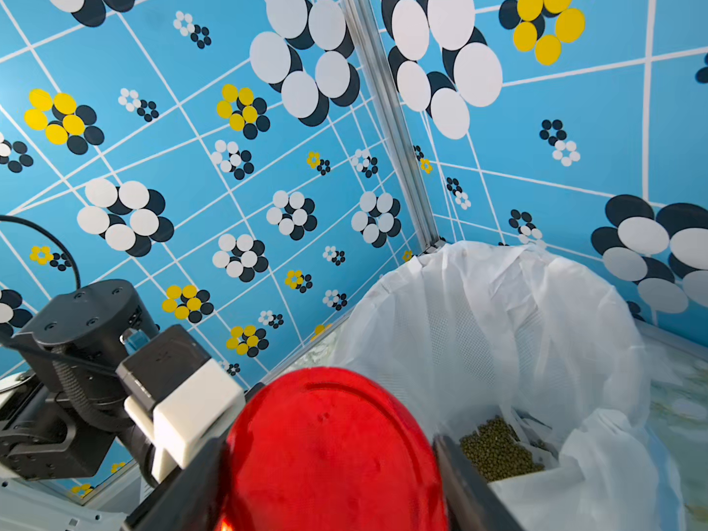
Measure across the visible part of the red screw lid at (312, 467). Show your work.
Actual size ~ 5.0 cm
Edge pixels: (224, 467), (438, 467)
Apparent size = 438 - 224 = 214 px
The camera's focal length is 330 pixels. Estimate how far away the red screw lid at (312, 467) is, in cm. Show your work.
Distance from the camera = focal length * actual size / apparent size = 330 * 5.0 / 214 = 7.7 cm
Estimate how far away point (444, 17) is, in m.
0.50
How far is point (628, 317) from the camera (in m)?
0.23
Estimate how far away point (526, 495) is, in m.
0.19
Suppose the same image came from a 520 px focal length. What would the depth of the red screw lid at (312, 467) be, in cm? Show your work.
Distance from the camera = focal length * actual size / apparent size = 520 * 5.0 / 214 = 12.1 cm
